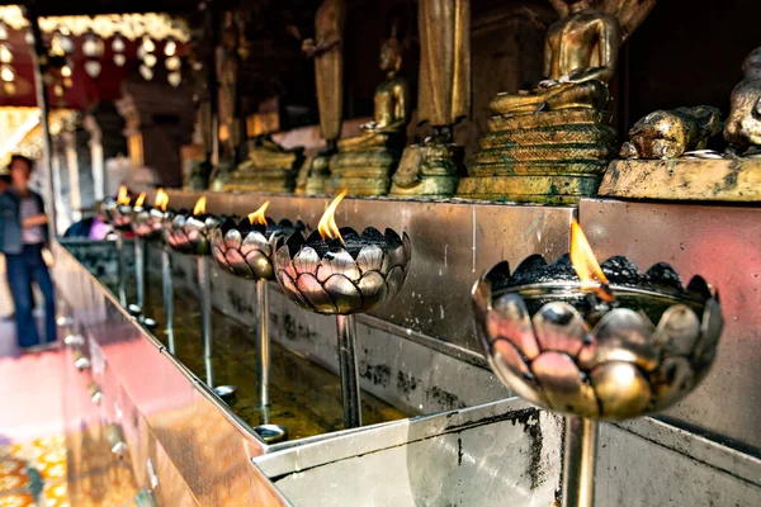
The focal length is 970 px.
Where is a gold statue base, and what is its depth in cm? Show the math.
Pixel: (542, 157)
Opposite edges: (461, 181), (615, 137)
Size in pixels = √((615 - 461)² + (181 - 137)²) = 160 px
True size ≈ 28.2 cm
Distance from the camera = focal length × true size / size in pixels = 970 × 28.2 / 160 = 171.0 cm
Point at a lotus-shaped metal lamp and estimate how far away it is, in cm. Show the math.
Pixel: (256, 266)
Opposite edges: (249, 216), (269, 439)
Size in pixels = √((269 - 249)² + (439 - 216)²) = 224 px
True size ≈ 37.6 cm
Distance from the camera = focal length × true size / size in pixels = 970 × 37.6 / 224 = 162.8 cm
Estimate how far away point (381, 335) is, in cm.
185.4
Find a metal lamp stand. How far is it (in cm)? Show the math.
Pixel: (265, 366)
Opposite edges: (260, 280), (269, 442)
Size in pixels = √((269 - 260)² + (442 - 280)²) = 162 px
True size ≈ 29.2 cm
Distance from the camera = focal length × true size / size in pixels = 970 × 29.2 / 162 = 174.8 cm
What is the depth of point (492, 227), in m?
1.620
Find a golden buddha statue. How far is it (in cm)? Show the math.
Pixel: (378, 133)
Opposite edges: (357, 194), (395, 29)
Size in pixels = √((395 - 357)² + (194 - 29)²) = 169 px
True size ≈ 41.5 cm
Distance from the camera = focal length × true size / size in pixels = 970 × 41.5 / 169 = 238.2 cm
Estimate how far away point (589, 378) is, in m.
0.983
